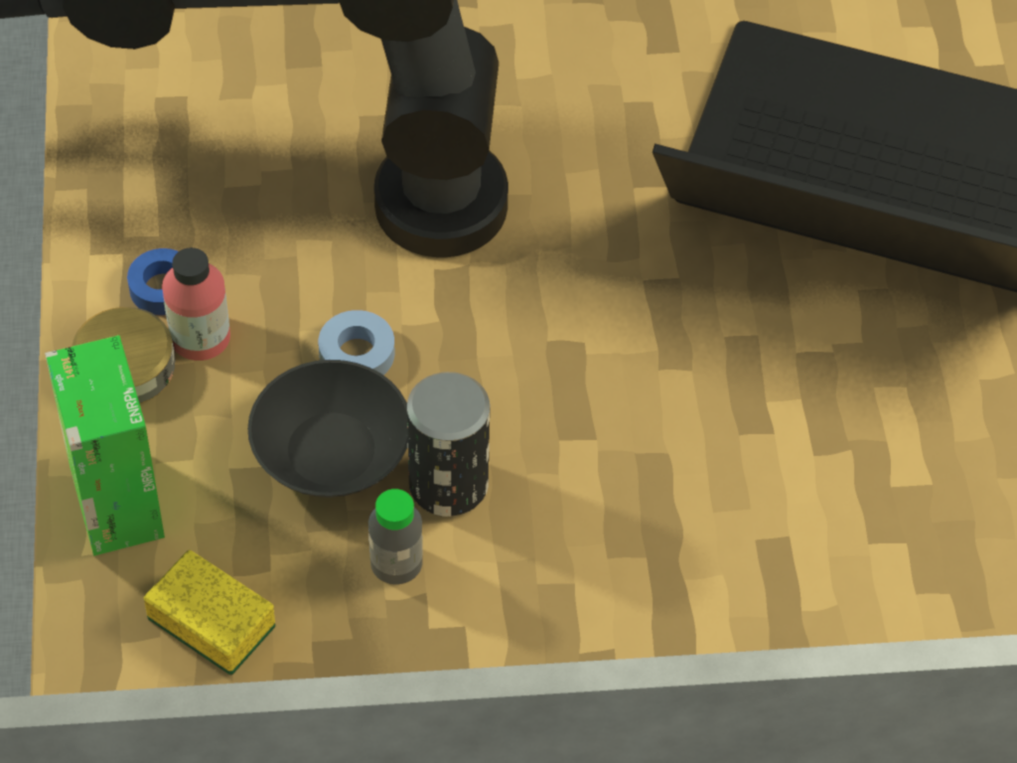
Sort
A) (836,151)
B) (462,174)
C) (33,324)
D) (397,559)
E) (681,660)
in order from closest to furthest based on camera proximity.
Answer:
(681,660)
(397,559)
(462,174)
(836,151)
(33,324)

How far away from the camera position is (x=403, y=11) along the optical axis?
207.0 centimetres

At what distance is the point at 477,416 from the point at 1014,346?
0.509 m

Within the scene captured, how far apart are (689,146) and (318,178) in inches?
13.33

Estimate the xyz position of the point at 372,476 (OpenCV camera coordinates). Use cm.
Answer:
(-11.2, 7.9, 216.6)

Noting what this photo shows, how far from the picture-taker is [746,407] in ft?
7.314

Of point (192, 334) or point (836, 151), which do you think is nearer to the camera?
point (192, 334)

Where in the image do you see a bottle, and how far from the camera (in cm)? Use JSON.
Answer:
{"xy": [395, 537], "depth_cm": 207.0}

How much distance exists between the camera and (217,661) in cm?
206.6

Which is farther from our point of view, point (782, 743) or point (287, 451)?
point (287, 451)

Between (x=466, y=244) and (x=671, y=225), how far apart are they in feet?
0.618

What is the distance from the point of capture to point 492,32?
2.470 metres

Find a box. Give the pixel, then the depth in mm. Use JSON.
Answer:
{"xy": [106, 444], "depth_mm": 2013}

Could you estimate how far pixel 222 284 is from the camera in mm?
2201

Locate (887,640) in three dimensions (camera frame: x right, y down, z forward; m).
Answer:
(0.304, 0.208, 2.102)

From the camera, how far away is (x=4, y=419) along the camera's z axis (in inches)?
127.96

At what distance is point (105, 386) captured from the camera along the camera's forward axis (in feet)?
6.658

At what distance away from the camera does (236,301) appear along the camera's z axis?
2284 mm

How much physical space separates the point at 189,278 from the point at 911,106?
70.0 centimetres
